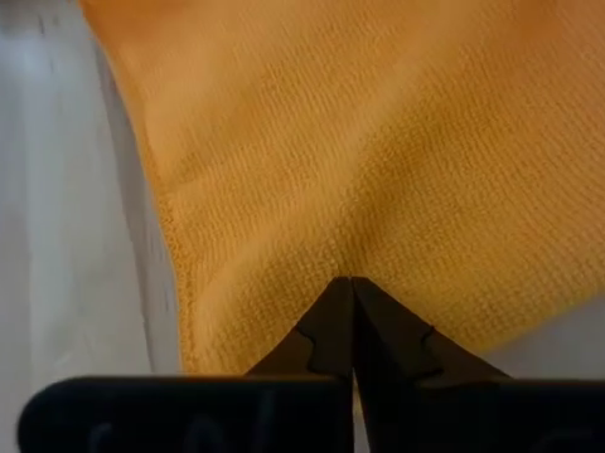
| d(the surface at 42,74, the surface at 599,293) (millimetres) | 220 |
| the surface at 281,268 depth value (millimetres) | 112 |
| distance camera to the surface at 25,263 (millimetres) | 151 |
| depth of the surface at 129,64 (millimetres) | 167 |
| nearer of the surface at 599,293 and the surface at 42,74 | surface at 599,293 |
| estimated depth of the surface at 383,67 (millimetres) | 126 |
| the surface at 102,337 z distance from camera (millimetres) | 131 |
